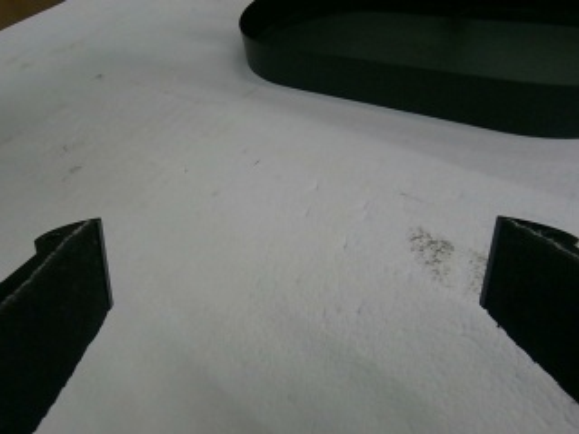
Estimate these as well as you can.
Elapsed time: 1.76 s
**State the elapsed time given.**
The elapsed time is 1.76 s.

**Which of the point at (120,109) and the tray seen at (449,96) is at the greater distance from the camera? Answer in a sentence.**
I think the point at (120,109).

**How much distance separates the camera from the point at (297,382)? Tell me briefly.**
Depth: 142 millimetres.

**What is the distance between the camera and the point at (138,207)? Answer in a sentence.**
It's roughly 218 millimetres from the lens.

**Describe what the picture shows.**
Two dark gripper fingers reach over a scuffed white surface, with a dark, round-cornered tray near the top right.

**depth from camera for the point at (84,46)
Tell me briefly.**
Around 415 millimetres.

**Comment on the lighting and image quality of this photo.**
The lighting is rather dim and the image looks slightly soft and grainy.

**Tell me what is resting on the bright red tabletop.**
The surface is white, not red; a dark tray rests on it.

